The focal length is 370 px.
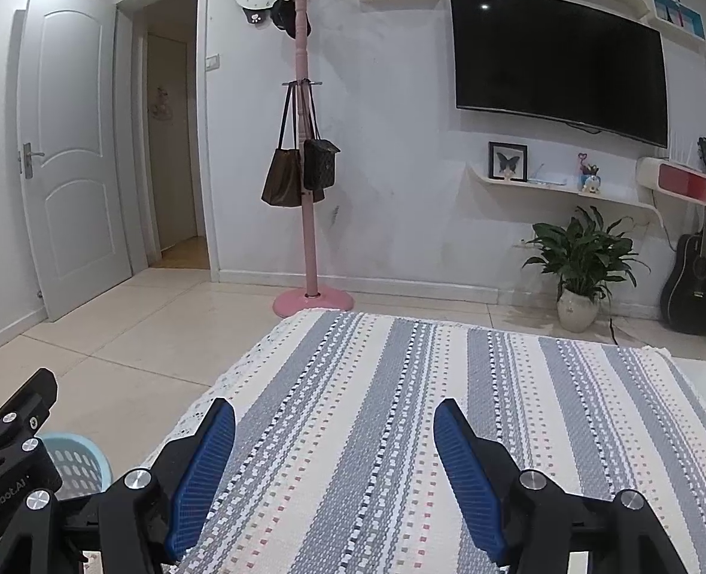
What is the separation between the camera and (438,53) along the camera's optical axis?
4.580ft

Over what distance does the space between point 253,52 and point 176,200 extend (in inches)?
72.72

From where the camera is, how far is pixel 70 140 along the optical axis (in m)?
1.553

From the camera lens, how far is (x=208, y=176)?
185.8cm

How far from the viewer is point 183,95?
2871 mm

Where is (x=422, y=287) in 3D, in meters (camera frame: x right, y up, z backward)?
(0.335, 0.002, -1.777)

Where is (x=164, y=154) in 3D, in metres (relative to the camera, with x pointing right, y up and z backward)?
(-1.613, 1.180, -2.762)

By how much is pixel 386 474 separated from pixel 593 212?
1602 mm

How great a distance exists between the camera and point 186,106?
2.954m

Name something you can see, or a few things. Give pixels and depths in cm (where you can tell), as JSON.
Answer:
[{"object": "potted plant", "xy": [580, 269], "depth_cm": 125.6}, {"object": "pink coat stand", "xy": [305, 125], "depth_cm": 142.2}, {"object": "black guitar", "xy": [694, 281]}, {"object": "striped woven cloth", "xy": [398, 467], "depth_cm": 32.1}, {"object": "dark flat television", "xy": [559, 63], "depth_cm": 120.8}]

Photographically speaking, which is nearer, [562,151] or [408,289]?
[562,151]

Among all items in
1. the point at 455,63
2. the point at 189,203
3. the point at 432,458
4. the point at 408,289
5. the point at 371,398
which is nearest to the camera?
the point at 432,458

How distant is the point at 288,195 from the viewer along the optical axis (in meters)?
1.464

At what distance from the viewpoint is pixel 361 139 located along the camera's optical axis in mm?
1621

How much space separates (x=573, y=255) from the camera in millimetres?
1302

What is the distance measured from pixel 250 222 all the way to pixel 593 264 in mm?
1644

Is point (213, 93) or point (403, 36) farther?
point (213, 93)

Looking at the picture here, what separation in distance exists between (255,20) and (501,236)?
5.351ft
